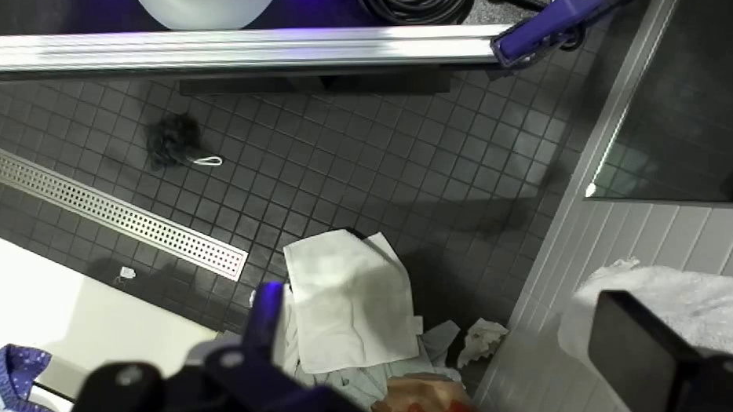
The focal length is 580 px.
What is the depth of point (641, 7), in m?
1.231
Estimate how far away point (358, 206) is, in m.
1.325
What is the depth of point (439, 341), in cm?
131.0
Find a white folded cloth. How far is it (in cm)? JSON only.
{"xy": [352, 302], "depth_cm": 129.3}
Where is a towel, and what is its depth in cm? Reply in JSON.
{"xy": [713, 311], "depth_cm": 42.5}
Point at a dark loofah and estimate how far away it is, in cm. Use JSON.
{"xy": [173, 140], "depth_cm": 133.8}
